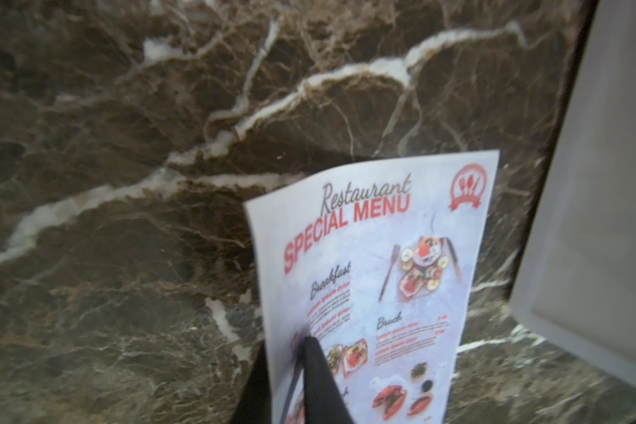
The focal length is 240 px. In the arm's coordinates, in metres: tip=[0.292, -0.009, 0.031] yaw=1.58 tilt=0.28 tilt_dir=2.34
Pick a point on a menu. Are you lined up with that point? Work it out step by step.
Menu: at (370, 281)
Spot straight below the gripper: (290, 349)
Error right in the picture ≈ 0.044 m
Error up in the picture ≈ 0.013 m
Picture right, in the arm's axes = (cos(yaw), sin(yaw)) = (cos(1.58), sin(1.58)) = (-0.009, 1.000)
Picture up, in the arm's axes = (-sin(yaw), cos(yaw)) = (-1.000, -0.009)
Move = error right × picture right + error up × picture up = 0.044 × (-0.009, 1.000) + 0.013 × (-1.000, -0.009) = (-0.013, 0.044) m
New position = tip + move = (0.292, -0.009) + (-0.013, 0.044) = (0.279, 0.035) m
Distance to move = √((-0.013)² + 0.044²) = 0.046 m
Lined up (within 0.02 m)? 0.046 ≥ 0.02, so no
